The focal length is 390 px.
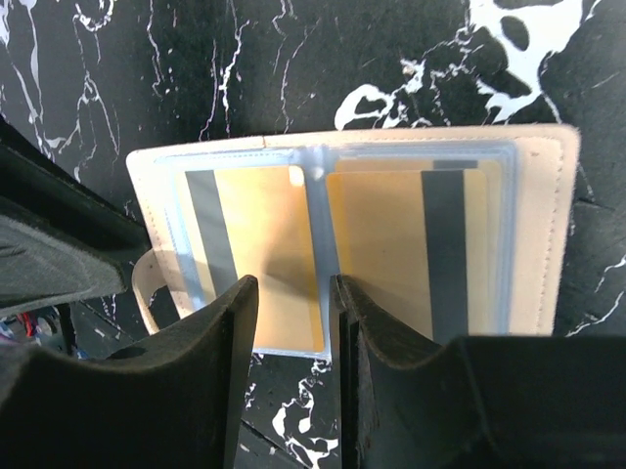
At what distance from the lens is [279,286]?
6.51 inches

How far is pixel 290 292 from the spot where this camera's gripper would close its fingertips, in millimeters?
16

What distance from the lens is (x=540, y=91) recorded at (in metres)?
0.103

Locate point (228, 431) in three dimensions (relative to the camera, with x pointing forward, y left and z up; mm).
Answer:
(97, 22, -49)

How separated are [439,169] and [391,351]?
66mm

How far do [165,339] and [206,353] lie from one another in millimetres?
12

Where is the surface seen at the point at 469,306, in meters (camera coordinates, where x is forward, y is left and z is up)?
(0.132, -0.053, -0.023)

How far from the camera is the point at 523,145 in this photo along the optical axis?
108 mm

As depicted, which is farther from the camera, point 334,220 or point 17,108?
point 17,108

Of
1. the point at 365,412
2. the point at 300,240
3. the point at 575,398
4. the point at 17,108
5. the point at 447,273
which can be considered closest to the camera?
the point at 575,398

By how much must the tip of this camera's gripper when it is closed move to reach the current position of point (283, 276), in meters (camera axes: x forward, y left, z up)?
(0.013, 0.005, 0.001)

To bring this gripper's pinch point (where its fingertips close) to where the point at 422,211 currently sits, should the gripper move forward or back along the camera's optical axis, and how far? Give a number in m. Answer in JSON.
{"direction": "back", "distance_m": 0.025}

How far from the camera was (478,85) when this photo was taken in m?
0.110

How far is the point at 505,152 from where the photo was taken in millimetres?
110

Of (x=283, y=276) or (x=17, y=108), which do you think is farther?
(x=17, y=108)

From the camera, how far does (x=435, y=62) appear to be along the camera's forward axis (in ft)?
0.370

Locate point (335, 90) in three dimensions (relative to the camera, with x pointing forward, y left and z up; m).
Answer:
(0.131, -0.008, 0.051)

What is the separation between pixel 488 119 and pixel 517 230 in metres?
0.034

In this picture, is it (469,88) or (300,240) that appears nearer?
(469,88)

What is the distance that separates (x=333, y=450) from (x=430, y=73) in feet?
0.640

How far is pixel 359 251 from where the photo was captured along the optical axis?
0.463 feet

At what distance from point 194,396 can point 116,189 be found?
0.183 m

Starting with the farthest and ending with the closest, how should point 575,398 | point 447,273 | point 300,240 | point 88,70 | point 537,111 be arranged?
point 88,70 → point 300,240 → point 447,273 → point 537,111 → point 575,398

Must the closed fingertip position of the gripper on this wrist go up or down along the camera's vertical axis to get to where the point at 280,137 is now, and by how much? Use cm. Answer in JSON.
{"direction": "up", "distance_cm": 5.5}

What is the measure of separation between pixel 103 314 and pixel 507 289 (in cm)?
27.8

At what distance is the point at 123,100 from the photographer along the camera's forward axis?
18.5cm

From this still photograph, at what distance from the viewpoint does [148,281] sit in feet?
0.615
